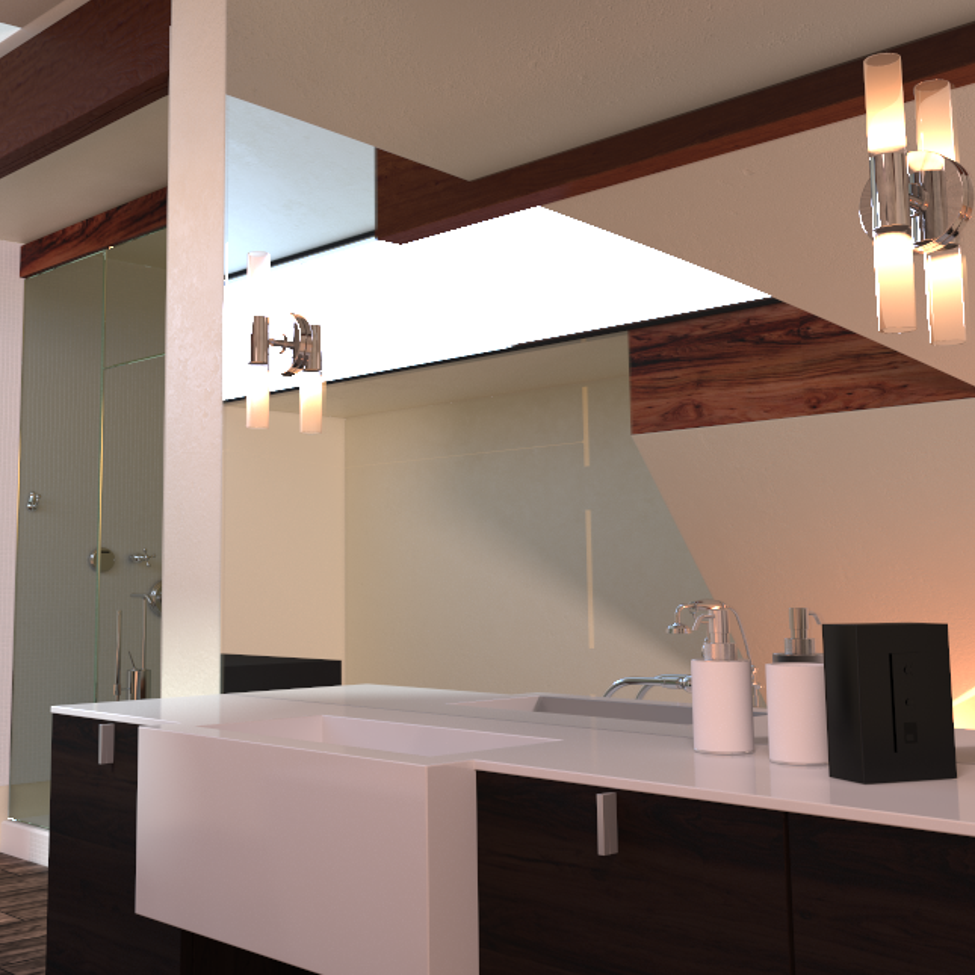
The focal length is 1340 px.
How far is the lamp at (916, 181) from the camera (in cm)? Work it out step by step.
Edges: (901, 56), (890, 333)
Physical size ≈ 32.9 cm
Size in pixels = sqrt((901 - 890)^2 + (333 - 56)^2) = 277 px
Depth = focal length * physical size / size in pixels = 1340 * 32.9 / 277 = 159.2 cm
